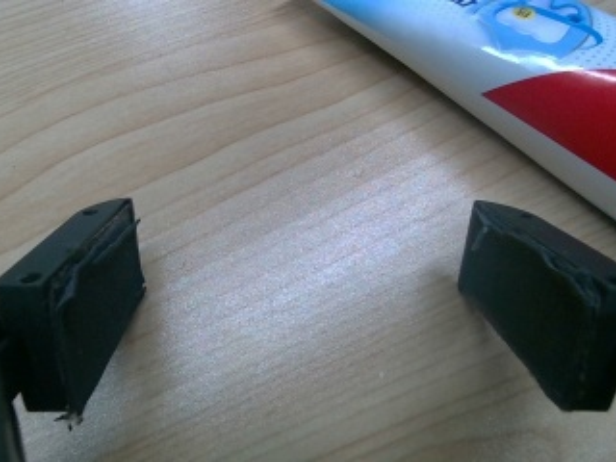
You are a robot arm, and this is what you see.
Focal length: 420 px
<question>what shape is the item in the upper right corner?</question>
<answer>long and rounded, like a tube</answer>
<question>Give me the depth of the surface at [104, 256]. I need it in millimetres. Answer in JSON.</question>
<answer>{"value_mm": 73}</answer>
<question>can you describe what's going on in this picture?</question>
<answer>two black gripper fingers are held open over a light surface with a wood grain pattern. a white, blue and red packaged item lies at the upper right, partly out of view. nothing is between the fingers right now.</answer>
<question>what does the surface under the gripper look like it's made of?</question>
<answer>it looks like light wood or a wood-look laminate.</answer>
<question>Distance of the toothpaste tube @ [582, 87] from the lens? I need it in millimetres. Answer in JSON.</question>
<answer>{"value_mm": 104}</answer>
